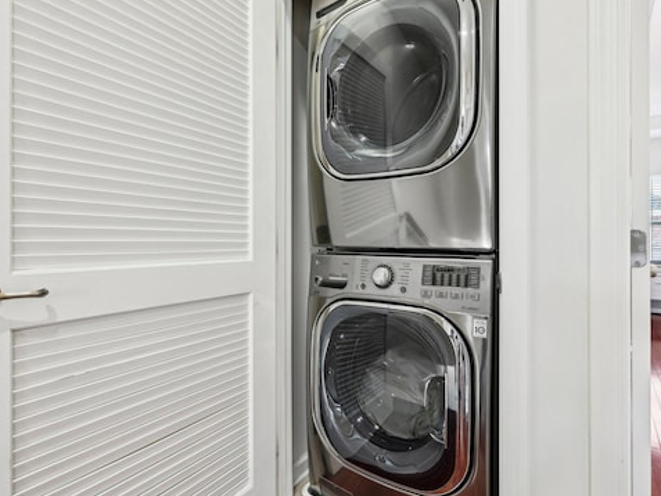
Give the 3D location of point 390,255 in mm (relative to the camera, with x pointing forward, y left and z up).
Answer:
(1162, -189, -22)

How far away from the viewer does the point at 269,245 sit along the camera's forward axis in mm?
1292

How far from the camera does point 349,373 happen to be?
1286 mm

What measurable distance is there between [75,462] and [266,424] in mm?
551

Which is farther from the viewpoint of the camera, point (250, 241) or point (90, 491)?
point (250, 241)

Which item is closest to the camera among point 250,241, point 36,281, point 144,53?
point 36,281

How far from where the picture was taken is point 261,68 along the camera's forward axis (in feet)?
4.03

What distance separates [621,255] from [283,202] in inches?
40.3

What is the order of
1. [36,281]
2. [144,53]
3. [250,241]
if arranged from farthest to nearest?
[250,241] → [144,53] → [36,281]

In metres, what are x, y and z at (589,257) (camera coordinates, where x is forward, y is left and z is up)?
(0.88, -0.64, -0.02)

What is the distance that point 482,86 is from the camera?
3.09 ft

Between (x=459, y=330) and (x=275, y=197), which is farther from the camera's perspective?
(x=275, y=197)

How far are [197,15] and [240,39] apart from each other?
0.48 feet

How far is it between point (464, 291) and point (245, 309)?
2.20 ft

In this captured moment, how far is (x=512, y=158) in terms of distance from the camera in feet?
2.96

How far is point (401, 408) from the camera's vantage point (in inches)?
47.0

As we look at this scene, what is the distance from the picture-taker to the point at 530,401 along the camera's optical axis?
91 centimetres

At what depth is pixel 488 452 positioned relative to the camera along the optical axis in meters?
0.96

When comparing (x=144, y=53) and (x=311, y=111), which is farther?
(x=311, y=111)

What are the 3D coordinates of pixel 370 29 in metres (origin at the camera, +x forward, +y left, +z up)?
(1.18, -0.13, 0.71)

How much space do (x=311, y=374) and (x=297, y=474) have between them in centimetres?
54

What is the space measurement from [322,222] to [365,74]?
0.52 metres

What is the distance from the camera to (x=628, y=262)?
844 millimetres
